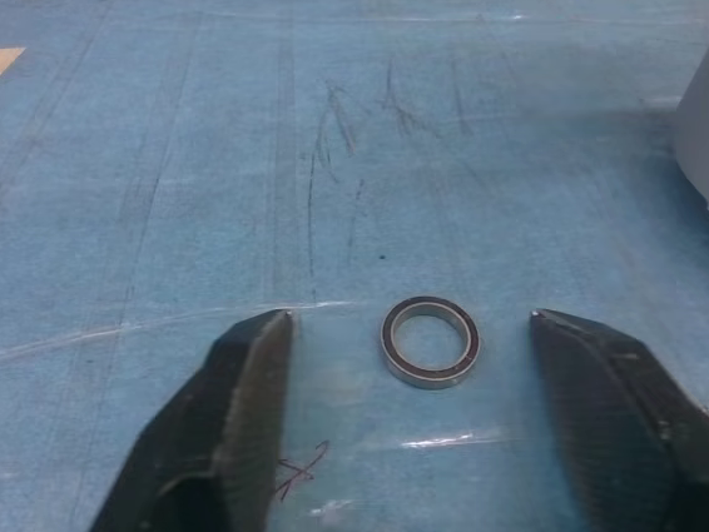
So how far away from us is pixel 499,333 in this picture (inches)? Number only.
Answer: 4.4
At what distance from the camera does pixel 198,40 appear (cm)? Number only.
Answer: 21.1
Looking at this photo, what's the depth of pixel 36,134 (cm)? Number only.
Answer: 16.3
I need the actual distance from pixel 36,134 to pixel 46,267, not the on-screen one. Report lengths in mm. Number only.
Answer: 63
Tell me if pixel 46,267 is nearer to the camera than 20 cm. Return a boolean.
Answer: True
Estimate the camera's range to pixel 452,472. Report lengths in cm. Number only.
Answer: 9.1
